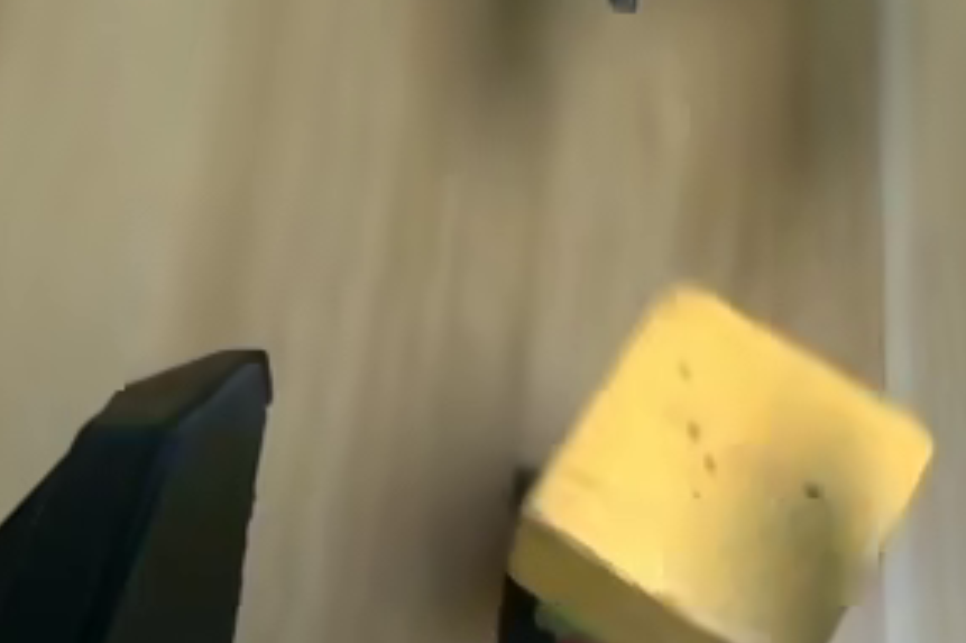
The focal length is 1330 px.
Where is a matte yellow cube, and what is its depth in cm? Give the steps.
Pixel: (708, 520)
Endpoints: (577, 424), (859, 590)
Apparent size = √((859 - 577)² + (590 - 424)²) = 327 px
Real size ≈ 3.8 cm
Depth = focal length × real size / apparent size = 1330 × 3.8 / 327 = 15.5 cm
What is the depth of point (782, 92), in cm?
32.5
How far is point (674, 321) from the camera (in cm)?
16.5
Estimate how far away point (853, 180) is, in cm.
31.7
